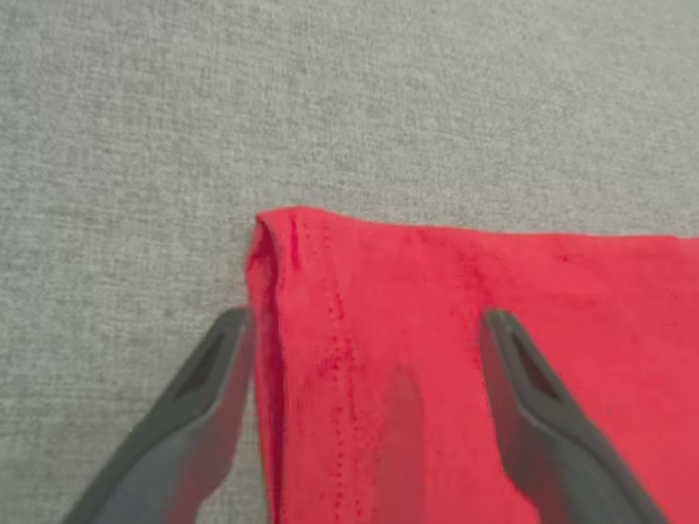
does point (375, 74) sit further than 3 inches away from the lens
Reply YES or NO.
YES
From point (375, 74), how far is point (201, 16) (inches)?
Approximately 2 inches.
From the camera's point of view, is point (143, 481) or point (278, 441) farther away?
That's point (278, 441).
Looking at this photo, what's the depth of point (152, 81) (inches)?
Close to 5 inches.
Please report the distance between the lens and point (578, 16). Measure in inches.
It's 9 inches away.
